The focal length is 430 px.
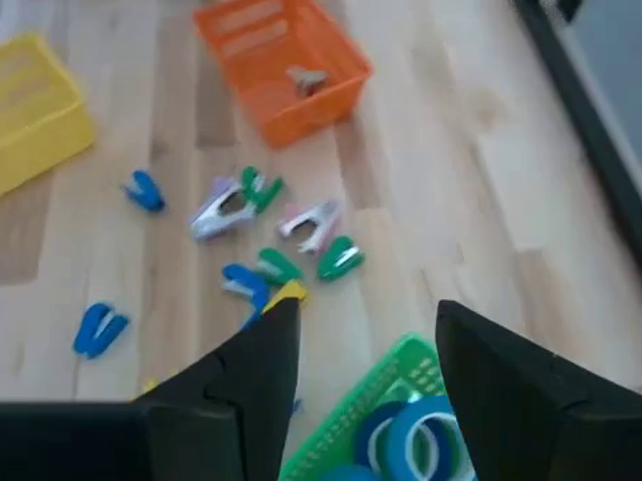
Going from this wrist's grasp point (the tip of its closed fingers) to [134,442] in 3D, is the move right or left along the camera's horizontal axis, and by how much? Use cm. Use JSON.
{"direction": "left", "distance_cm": 2.8}

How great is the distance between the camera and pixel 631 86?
1.573 metres

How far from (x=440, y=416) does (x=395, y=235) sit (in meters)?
0.154

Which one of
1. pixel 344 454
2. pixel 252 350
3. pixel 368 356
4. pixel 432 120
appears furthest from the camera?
pixel 432 120

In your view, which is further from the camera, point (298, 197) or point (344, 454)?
point (298, 197)

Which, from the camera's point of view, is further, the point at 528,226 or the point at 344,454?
the point at 528,226

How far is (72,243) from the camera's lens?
37.0 cm

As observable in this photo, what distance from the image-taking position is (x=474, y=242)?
362mm

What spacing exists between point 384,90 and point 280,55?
0.118 metres

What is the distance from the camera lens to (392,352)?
0.269m

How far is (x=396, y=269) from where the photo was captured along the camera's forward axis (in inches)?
13.91

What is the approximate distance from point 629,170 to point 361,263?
0.248 meters

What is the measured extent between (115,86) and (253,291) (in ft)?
0.912

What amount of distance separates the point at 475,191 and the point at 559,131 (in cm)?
11.3

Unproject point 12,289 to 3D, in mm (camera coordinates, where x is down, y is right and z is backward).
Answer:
(40, -250, -354)

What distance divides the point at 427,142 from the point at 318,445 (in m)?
0.280

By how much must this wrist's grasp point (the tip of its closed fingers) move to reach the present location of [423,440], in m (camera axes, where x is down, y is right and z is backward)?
(0.107, 0.052, -0.163)

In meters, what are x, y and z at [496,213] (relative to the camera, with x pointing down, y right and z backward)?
(-0.024, 0.153, -0.373)

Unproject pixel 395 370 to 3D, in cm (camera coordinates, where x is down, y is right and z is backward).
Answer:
(8.8, 5.0, -29.1)

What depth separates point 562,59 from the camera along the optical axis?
43.2cm

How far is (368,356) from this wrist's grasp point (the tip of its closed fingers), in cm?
22.7

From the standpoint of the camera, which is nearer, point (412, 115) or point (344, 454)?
point (344, 454)

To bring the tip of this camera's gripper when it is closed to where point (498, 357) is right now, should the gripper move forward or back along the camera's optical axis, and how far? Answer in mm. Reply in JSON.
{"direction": "back", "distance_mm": 36}

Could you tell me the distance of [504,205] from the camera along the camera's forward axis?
1.237 ft

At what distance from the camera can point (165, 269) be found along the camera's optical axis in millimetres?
358

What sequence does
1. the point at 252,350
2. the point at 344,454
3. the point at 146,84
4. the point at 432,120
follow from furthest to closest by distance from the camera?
the point at 146,84
the point at 432,120
the point at 344,454
the point at 252,350

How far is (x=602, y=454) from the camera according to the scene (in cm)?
4.9
